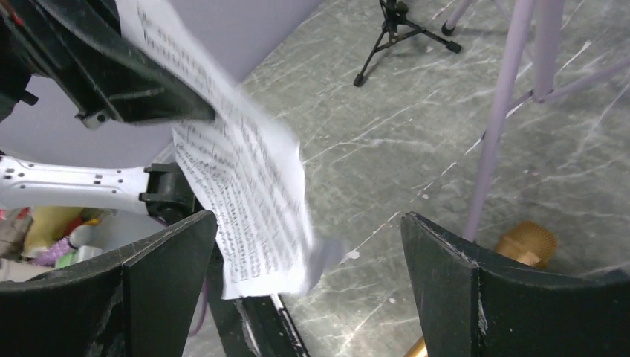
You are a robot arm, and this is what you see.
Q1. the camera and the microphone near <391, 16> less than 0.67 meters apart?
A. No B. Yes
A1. B

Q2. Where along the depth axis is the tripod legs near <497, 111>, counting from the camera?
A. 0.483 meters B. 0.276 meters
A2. B

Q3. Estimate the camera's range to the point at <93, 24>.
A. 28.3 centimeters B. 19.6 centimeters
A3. B

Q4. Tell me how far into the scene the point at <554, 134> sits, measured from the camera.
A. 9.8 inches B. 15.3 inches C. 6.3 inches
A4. B

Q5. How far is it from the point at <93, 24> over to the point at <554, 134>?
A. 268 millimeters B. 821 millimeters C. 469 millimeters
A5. C

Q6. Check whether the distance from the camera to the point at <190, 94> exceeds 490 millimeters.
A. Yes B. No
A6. B

